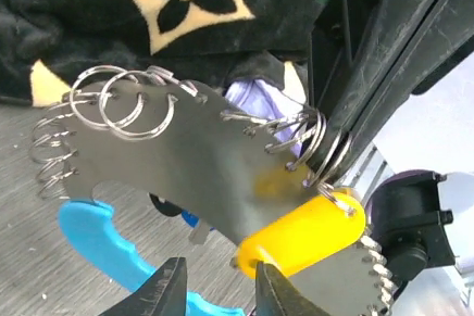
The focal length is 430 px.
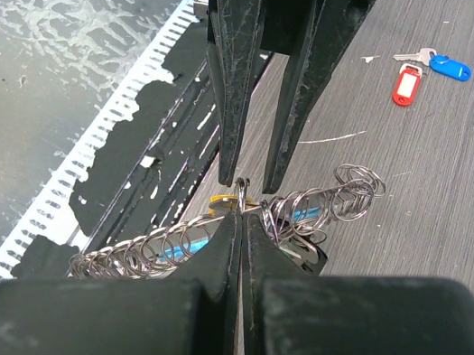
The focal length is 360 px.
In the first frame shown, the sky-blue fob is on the left.
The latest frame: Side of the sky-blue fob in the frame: right.
